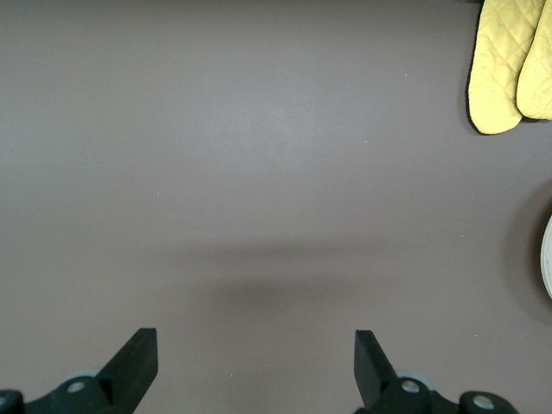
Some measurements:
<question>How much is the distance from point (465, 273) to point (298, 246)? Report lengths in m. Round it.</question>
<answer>0.31 m.</answer>
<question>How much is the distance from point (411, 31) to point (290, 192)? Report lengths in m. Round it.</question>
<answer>0.34 m.</answer>
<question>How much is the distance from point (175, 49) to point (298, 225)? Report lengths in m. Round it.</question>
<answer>0.36 m.</answer>
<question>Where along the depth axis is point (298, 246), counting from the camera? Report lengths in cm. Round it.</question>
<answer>59 cm.</answer>
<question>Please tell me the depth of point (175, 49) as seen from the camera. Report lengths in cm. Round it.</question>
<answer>56 cm.</answer>
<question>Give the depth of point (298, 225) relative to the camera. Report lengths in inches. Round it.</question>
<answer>23 in.</answer>
